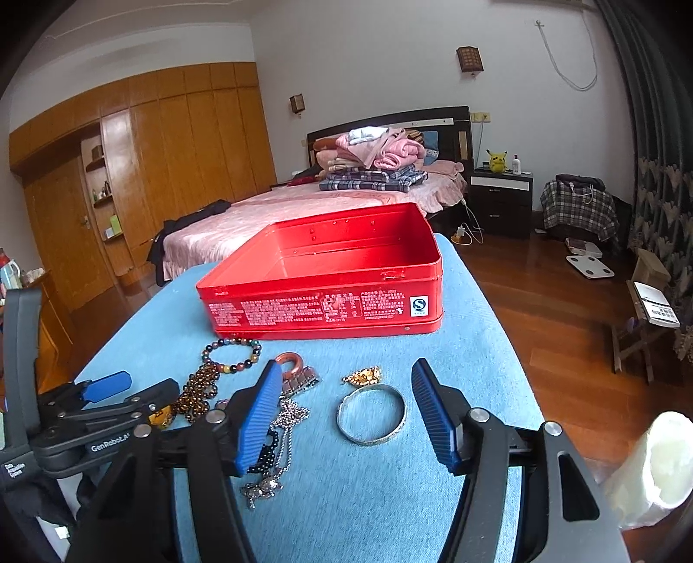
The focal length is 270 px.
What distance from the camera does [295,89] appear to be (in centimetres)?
259.5

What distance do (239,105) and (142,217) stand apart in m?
1.994

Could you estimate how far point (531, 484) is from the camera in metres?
0.047

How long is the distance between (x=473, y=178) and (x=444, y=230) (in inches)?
19.47

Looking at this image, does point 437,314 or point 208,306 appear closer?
point 437,314

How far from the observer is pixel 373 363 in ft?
0.696

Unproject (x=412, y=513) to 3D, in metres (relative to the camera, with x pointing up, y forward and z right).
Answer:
(-0.116, 0.102, 0.035)

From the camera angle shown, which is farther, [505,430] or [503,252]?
[503,252]

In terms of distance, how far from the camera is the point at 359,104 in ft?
7.390

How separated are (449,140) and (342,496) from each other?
2.439 metres

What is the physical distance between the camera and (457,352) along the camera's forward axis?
0.203 m

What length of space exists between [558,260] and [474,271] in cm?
64.5

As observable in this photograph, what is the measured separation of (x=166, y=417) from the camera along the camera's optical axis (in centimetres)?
17.5

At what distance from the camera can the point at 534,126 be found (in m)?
1.383

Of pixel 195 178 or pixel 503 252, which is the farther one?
pixel 195 178

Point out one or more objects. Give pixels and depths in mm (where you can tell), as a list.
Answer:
- white bag (653, 467)
- gold charm (363, 375): 196 mm
- coloured bead bracelet (231, 353)
- silver bangle (371, 416)
- silver chain (286, 418)

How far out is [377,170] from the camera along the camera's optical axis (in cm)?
129.4

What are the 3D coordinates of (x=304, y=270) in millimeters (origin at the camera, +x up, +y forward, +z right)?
(38, 399, -63)
